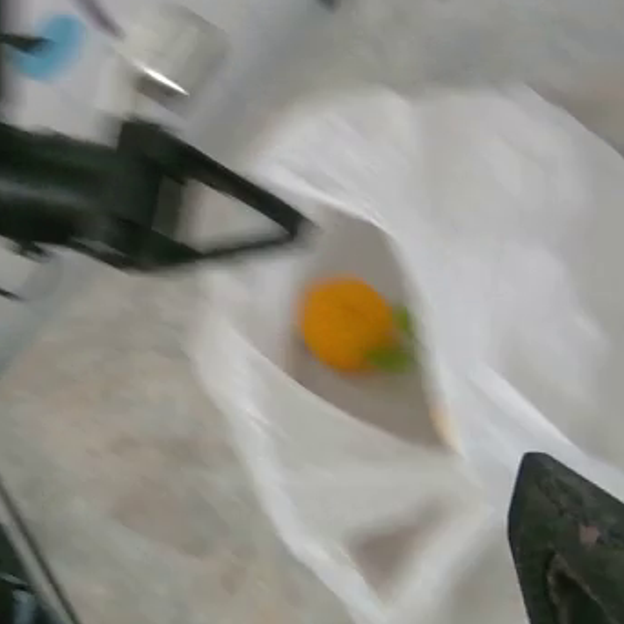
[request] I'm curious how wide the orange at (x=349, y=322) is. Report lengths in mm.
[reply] 62 millimeters.
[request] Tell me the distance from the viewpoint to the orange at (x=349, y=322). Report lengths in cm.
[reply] 48.6 centimeters.
